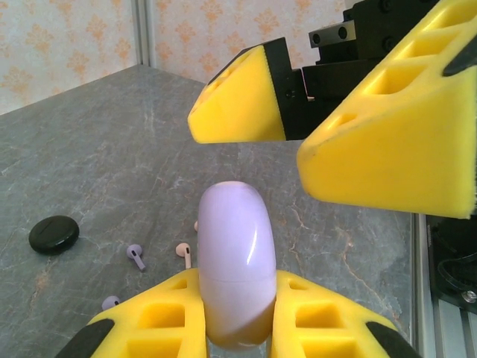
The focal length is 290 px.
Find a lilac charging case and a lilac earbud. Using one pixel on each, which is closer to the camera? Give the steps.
Lilac charging case: pixel (235, 253), depth ≈ 6.8 cm
Lilac earbud: pixel (135, 250), depth ≈ 32.5 cm
Compare the depths: 6.8 < 32.5
Answer: lilac charging case
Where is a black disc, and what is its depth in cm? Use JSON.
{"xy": [55, 234], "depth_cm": 32.0}
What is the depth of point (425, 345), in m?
0.29
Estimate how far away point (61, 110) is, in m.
0.56
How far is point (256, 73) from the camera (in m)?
0.16
